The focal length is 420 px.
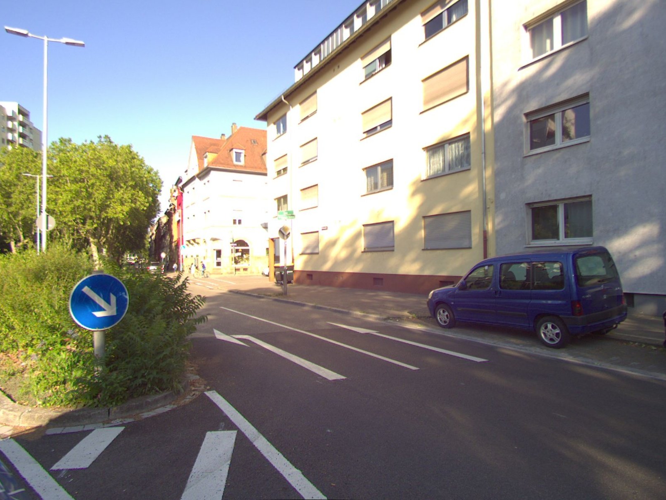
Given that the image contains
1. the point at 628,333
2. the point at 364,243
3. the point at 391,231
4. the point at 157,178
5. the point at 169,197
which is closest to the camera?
the point at 628,333

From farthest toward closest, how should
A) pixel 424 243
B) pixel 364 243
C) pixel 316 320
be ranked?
pixel 364 243 > pixel 424 243 > pixel 316 320

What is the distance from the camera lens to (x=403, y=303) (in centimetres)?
1449

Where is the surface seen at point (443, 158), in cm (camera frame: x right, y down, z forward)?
(432, -348, 1656)

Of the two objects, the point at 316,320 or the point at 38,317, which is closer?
the point at 38,317

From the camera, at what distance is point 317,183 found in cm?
2453

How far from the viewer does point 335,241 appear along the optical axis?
23.0 m

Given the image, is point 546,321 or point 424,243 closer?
point 546,321

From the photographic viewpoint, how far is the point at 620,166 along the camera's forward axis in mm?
11023

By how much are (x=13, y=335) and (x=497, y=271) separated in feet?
28.3

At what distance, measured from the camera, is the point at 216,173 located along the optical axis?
45251 mm

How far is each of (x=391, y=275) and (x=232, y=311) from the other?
319 inches

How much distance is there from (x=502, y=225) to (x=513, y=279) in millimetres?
5562

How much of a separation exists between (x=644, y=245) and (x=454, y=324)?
16.8 feet

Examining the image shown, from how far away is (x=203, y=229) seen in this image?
157 ft

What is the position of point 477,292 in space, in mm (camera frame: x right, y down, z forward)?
(3149, 910, 9271)

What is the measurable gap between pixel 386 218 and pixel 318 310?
6428mm

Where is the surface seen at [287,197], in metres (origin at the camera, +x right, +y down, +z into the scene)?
(-3.13, -3.47, 28.14)

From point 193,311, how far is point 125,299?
1782 millimetres

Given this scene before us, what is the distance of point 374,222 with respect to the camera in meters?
19.9

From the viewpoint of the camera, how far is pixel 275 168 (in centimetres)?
3020

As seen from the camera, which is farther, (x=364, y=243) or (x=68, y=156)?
(x=68, y=156)

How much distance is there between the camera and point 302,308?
15.4 metres
